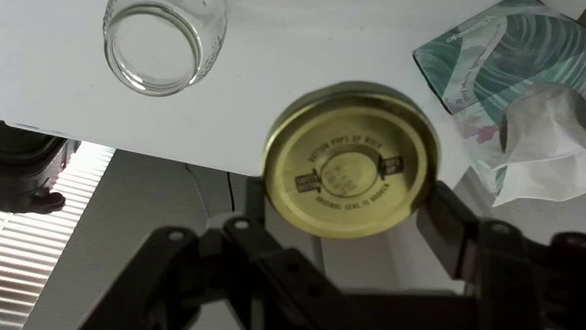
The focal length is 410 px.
Between the surface at (183, 236) and the lid at (350, 163), how much farther out is the latter, in centimeters? 4.0 centimeters
Between the surface at (568, 174) and the surface at (418, 2), how much farther out is the latter, in centimeters? 11.4 centimeters
Between the surface at (342, 122) and the surface at (282, 50), how much farther out is the latter, in centimeters? 29.1 centimeters
